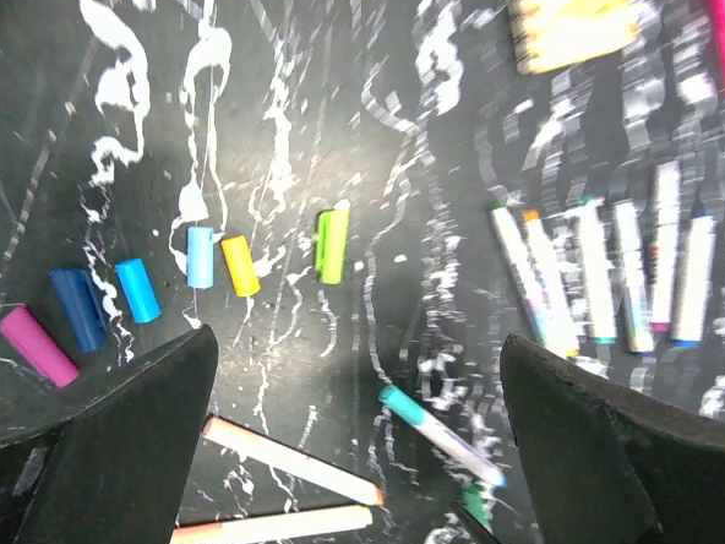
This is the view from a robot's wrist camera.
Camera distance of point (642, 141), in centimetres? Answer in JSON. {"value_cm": 34.3}
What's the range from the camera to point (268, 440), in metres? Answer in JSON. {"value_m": 0.276}
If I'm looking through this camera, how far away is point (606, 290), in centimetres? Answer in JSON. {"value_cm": 34.4}
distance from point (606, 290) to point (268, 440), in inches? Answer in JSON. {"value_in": 10.0}
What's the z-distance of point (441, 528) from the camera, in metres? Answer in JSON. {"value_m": 0.337}
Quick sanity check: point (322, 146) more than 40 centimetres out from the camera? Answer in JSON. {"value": false}
